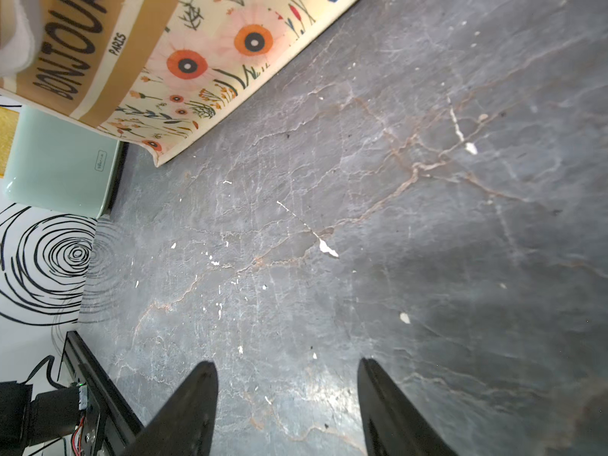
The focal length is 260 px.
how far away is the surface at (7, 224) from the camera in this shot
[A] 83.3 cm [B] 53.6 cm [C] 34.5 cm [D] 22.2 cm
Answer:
[B] 53.6 cm
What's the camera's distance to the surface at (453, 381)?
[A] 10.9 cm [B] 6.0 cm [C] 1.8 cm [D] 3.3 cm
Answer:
[A] 10.9 cm
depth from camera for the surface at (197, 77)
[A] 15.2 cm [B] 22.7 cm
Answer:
[B] 22.7 cm
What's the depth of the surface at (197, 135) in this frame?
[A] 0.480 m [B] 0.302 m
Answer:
[B] 0.302 m
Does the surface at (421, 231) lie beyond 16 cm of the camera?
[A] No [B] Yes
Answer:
[A] No
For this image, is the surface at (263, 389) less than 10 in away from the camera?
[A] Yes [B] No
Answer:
[A] Yes
